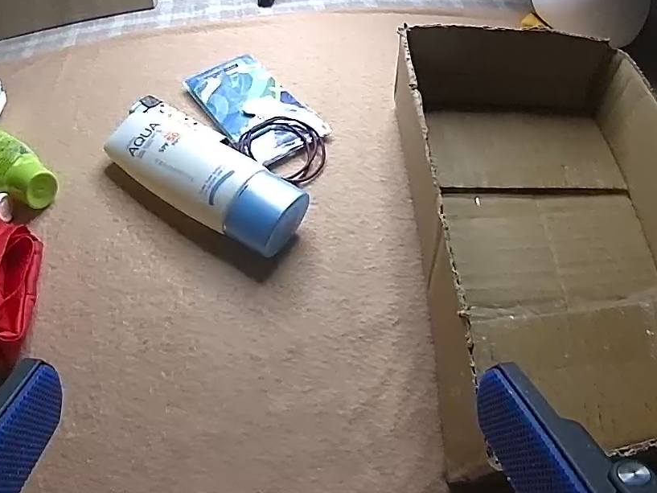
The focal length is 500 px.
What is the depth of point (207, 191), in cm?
27.7
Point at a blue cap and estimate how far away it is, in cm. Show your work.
Location: (266, 212)
Edges: (247, 246), (284, 180)
Span in the image = sqrt((284 - 247)^2 + (246 - 180)^2) = 76 px
True span: about 4.1 cm
Distance from the camera = focal length * true span / span in the image = 500 * 4.1 / 76 = 27.0 cm
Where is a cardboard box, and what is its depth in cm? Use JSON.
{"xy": [579, 252], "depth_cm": 25.5}
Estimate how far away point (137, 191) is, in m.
0.318
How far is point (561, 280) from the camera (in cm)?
24.6
